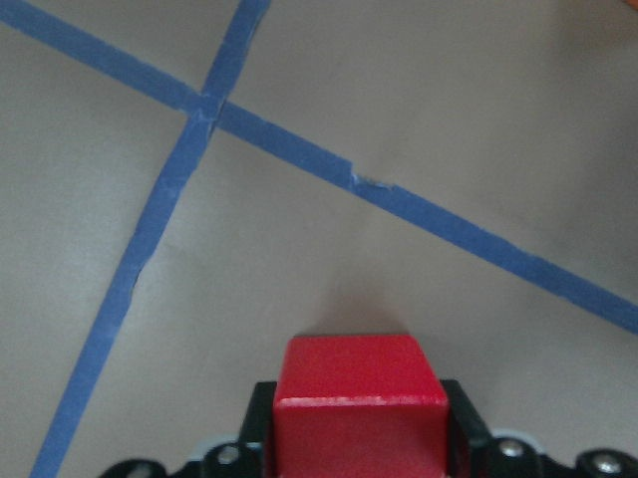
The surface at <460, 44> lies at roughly 0.158 meters from the camera.
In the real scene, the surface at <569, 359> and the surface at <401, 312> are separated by 0.068 meters, point to point.
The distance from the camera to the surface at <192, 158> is 0.166 meters.
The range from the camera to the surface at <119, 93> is 0.162 meters.
